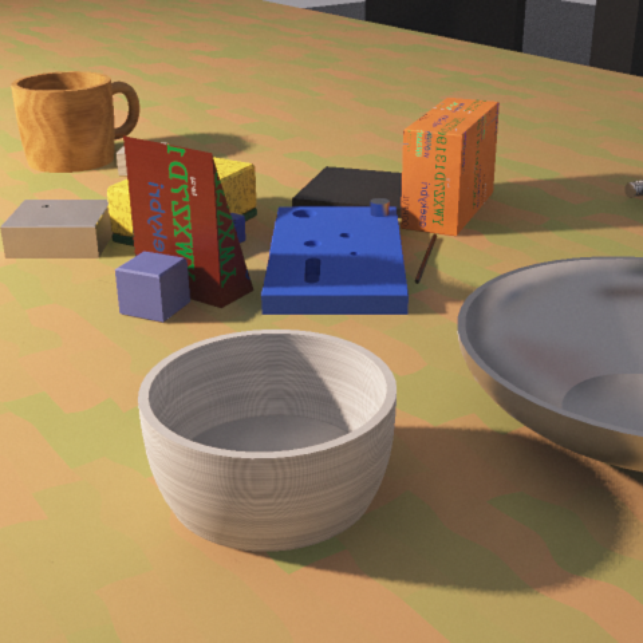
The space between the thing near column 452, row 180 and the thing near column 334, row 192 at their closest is 6 mm.
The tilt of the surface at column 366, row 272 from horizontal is 0°.
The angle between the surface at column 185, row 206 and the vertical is 0°.
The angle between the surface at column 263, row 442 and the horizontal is 0°.
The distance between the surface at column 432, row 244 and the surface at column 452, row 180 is 46 mm.
